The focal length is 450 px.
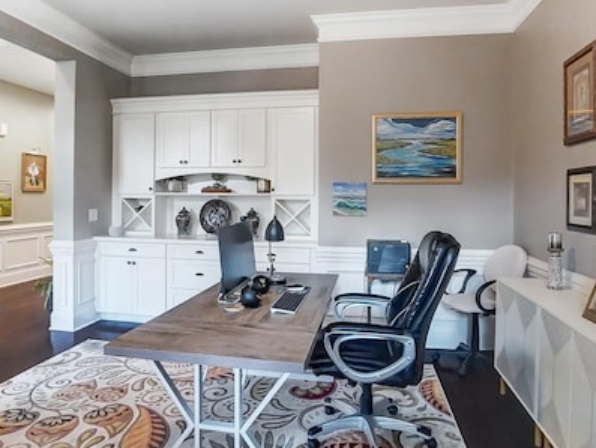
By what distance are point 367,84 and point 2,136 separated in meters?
5.28

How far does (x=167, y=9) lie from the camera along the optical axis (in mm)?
3642

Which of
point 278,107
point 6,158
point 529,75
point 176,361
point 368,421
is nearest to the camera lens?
point 176,361

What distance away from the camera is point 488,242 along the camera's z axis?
381 centimetres

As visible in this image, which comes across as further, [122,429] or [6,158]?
[6,158]

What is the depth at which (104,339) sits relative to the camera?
13.4ft

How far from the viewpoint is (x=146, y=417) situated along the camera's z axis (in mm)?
2662

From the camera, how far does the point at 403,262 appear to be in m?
3.68

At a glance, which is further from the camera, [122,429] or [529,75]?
[529,75]

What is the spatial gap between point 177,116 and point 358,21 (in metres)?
2.02

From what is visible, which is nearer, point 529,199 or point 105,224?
point 529,199

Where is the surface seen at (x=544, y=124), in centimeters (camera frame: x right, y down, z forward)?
(170, -70, 310)

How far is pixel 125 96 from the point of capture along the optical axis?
491 centimetres

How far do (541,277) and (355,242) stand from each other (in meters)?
1.46

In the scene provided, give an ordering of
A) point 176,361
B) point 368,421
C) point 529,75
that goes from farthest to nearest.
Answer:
point 529,75
point 368,421
point 176,361

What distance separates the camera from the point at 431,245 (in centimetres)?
230

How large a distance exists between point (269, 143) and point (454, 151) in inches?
67.6

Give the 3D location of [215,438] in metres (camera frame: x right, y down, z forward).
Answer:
(-0.44, 1.14, 2.43)

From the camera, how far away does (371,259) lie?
12.3ft

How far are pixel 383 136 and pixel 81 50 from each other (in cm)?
295

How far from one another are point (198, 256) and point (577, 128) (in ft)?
10.6

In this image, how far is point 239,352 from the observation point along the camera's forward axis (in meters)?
1.69

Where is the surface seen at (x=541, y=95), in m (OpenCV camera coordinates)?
(1.70, -0.90, 3.13)
